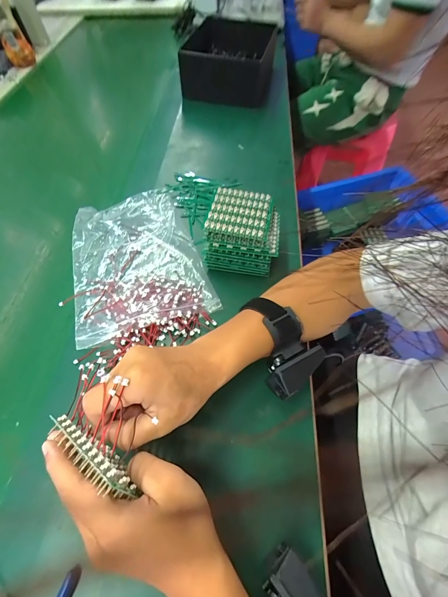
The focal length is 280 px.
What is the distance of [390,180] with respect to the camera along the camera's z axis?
93.5 cm

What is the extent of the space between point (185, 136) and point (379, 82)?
93.1 cm

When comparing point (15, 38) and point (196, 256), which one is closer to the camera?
point (196, 256)

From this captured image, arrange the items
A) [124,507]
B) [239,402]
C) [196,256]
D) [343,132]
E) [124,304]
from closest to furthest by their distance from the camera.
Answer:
1. [124,507]
2. [239,402]
3. [124,304]
4. [196,256]
5. [343,132]

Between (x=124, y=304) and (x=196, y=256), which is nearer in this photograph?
(x=124, y=304)

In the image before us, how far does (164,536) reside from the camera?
18.3 cm

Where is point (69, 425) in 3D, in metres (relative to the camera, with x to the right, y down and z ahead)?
(-0.118, 0.097, 0.213)

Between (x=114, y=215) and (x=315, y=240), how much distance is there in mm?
644

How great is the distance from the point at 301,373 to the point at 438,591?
256 mm

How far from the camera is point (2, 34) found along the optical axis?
2.389 feet

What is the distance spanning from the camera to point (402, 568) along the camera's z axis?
34.4 centimetres

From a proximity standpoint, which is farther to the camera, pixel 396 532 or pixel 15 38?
pixel 15 38

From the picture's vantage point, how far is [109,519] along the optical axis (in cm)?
17.6

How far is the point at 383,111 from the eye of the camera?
1126 millimetres

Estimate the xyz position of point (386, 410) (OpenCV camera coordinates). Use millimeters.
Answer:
(248, 171, 425)

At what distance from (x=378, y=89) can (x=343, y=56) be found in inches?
7.64

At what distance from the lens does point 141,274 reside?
0.389 metres

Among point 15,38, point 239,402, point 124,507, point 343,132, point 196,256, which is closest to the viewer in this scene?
point 124,507

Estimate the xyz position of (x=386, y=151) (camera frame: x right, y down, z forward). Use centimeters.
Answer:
(76.3, -68.9, 130.8)

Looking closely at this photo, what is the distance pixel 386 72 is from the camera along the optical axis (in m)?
1.033

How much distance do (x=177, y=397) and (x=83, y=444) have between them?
0.072m

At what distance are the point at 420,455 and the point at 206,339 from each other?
1.150ft

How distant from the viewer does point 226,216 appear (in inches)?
14.05
